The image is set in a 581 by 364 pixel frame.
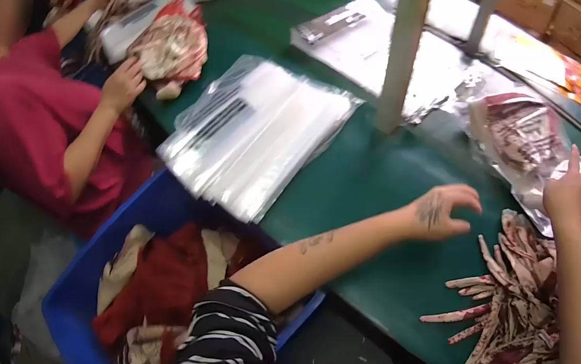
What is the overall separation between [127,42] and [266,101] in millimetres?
590

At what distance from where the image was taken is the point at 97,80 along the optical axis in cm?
104.7

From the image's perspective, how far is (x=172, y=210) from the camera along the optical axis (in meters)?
0.90

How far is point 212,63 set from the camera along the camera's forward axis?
2.804ft

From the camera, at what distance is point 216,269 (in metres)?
0.79

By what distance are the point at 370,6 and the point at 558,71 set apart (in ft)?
2.12

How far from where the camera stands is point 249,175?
583 millimetres

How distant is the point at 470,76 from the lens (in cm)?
71.4

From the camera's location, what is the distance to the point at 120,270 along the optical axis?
689 mm

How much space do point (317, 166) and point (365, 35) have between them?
1.355 ft

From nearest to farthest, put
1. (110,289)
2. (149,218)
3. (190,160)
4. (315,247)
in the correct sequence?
(315,247) < (190,160) < (110,289) < (149,218)

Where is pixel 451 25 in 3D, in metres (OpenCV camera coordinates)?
(0.457, -0.476, 0.781)

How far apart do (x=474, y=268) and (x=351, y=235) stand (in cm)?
25.2

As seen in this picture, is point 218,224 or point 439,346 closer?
point 439,346

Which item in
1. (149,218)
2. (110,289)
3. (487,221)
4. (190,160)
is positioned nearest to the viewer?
(487,221)

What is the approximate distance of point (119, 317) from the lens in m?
0.66

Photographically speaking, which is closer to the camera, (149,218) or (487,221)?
(487,221)

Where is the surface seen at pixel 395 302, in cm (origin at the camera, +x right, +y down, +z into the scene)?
(16.8, 19.9, 48.1)

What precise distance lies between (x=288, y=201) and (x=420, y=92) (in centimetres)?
40.4

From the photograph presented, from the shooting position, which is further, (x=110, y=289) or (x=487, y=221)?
(x=110, y=289)

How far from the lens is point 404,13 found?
0.40 m

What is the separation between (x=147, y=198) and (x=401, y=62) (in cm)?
73.7

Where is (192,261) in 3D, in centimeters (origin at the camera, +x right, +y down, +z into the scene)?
(-25.2, 19.5, 76.4)
